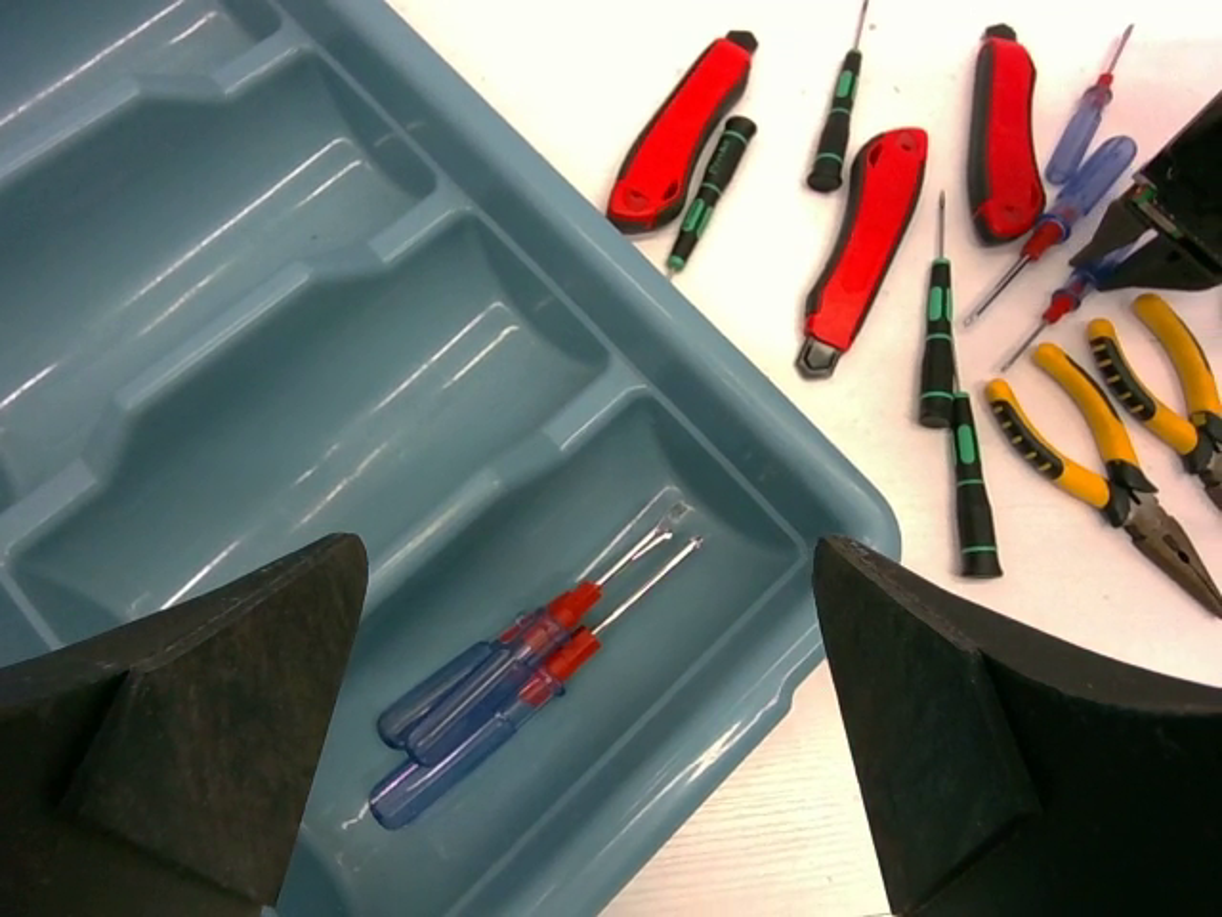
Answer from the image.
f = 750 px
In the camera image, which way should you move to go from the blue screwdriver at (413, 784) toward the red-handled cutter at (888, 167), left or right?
Right.
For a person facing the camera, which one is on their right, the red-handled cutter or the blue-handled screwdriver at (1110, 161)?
The red-handled cutter.
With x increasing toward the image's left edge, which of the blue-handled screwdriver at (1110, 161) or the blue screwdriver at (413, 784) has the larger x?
The blue screwdriver.
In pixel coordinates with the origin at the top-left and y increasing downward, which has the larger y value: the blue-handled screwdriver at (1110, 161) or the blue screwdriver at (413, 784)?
The blue screwdriver.
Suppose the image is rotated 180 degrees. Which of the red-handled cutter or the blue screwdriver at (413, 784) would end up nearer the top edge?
The blue screwdriver.
